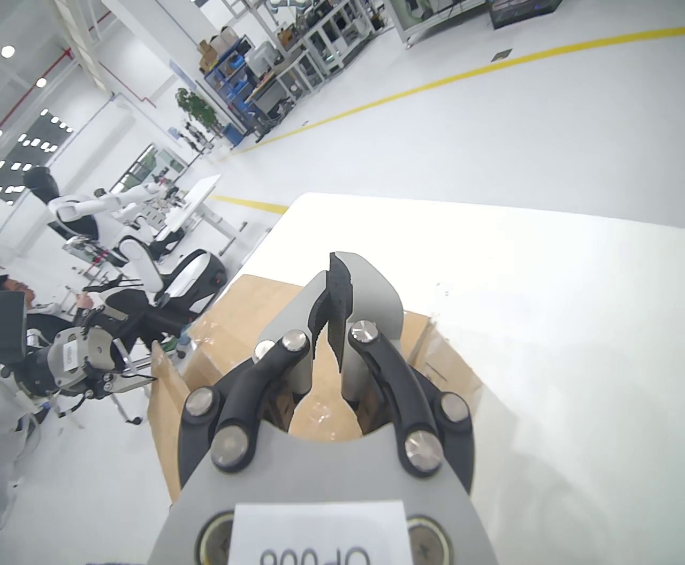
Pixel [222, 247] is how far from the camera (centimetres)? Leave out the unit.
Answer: 284.5
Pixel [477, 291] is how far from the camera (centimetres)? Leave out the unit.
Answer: 31.6
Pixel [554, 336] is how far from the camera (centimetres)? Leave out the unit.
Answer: 24.2
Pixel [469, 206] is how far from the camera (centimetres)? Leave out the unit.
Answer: 39.0
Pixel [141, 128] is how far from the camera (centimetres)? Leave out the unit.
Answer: 616.7
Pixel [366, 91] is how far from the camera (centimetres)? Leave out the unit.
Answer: 284.5
